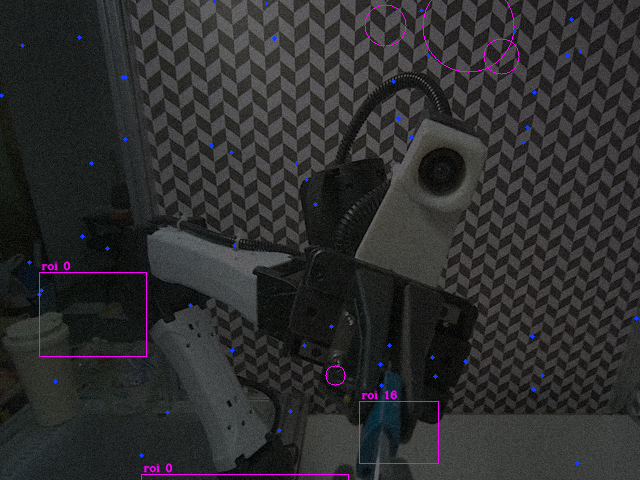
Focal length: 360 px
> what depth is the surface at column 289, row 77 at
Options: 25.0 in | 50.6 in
25.0 in
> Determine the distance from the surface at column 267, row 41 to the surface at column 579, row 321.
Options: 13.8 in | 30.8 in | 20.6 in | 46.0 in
30.8 in
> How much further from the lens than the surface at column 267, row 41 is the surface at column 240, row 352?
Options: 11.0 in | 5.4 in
5.4 in
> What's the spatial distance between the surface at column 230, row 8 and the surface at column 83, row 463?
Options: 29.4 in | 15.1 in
29.4 in
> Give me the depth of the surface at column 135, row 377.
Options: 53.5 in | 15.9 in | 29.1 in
29.1 in
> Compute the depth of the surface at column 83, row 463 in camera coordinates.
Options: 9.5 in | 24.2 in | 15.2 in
24.2 in
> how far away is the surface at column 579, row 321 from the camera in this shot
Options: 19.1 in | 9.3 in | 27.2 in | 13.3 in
27.2 in
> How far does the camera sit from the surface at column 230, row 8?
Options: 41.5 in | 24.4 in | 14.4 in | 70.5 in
24.4 in
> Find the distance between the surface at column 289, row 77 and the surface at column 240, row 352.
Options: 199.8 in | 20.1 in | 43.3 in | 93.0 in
20.1 in
